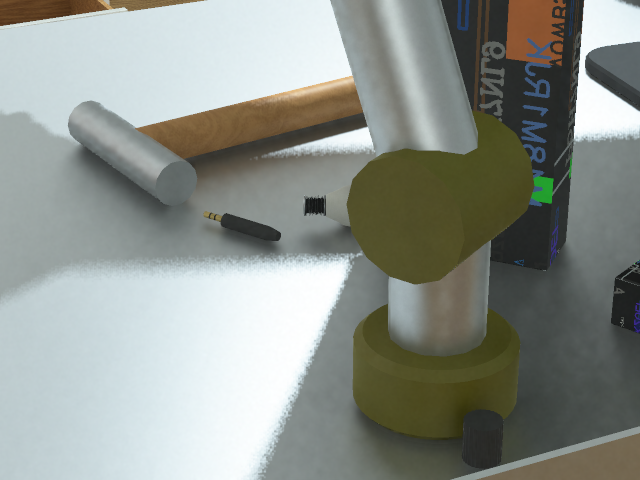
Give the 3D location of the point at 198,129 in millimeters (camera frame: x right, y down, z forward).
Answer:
(-72, -65, 940)

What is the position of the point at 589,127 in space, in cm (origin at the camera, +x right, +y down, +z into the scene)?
(16.9, -7.0, 99.6)

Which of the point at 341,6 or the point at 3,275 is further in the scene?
the point at 3,275

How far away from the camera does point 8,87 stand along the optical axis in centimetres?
105.9

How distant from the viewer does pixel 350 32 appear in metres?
0.64

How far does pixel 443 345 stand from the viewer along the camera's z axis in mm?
675

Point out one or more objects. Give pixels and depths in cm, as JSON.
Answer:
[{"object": "plug", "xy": [245, 226], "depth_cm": 85.7}]

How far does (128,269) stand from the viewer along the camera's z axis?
0.82 metres

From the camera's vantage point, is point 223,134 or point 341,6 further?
point 223,134

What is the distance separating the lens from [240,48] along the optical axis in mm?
1127

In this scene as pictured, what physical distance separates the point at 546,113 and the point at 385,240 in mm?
168

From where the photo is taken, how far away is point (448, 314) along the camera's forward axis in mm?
669

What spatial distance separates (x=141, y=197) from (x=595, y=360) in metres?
0.29

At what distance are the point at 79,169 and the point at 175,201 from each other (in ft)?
0.26

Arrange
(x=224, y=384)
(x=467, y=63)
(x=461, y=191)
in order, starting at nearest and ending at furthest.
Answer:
1. (x=461, y=191)
2. (x=224, y=384)
3. (x=467, y=63)

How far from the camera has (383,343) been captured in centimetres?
68.8

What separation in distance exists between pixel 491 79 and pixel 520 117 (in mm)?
24

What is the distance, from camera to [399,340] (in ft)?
2.25
